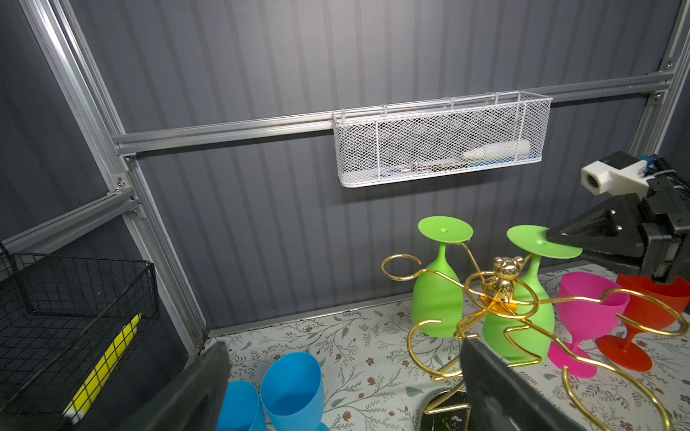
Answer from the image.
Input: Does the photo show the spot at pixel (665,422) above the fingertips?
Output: No
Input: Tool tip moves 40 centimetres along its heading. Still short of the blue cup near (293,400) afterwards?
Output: No
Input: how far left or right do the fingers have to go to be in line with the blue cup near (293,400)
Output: 79 millimetres to the left
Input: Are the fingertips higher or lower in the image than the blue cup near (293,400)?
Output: Higher
